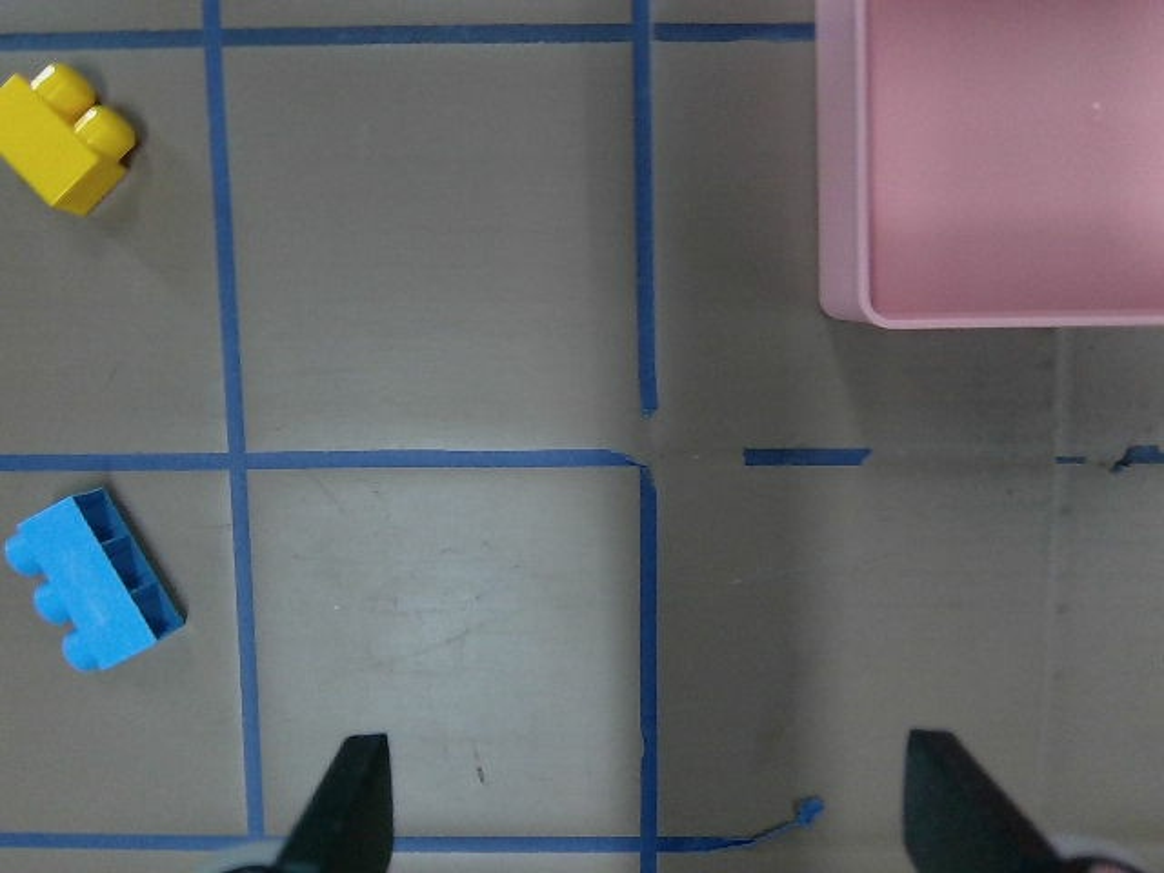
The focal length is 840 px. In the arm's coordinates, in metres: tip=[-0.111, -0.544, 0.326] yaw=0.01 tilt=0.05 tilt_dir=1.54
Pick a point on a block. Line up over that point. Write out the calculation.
Block: pixel (102, 586)
Going straight down, the gripper lands at: (611, 503)
Error right in the image ≈ -0.285 m
Error up in the image ≈ -0.037 m
Image right, in the arm's axes = (cos(yaw), sin(yaw)) = (cos(0.01), sin(0.01)) = (1.000, 0.010)
Image up, in the arm's axes = (-sin(yaw), cos(yaw)) = (-0.010, 1.000)
Move = error right × image right + error up × image up = -0.285 × (1.000, 0.010) + (-0.037) × (-0.010, 1.000) = (-0.285, -0.040) m
Target = tip + move = (-0.111, -0.544) + (-0.285, -0.040) = (-0.396, -0.584) m
Length of the move = √((-0.285)² + (-0.040)²) = 0.288 m
Already lined up (within 0.02 m)? 0.288 ≥ 0.02, so no
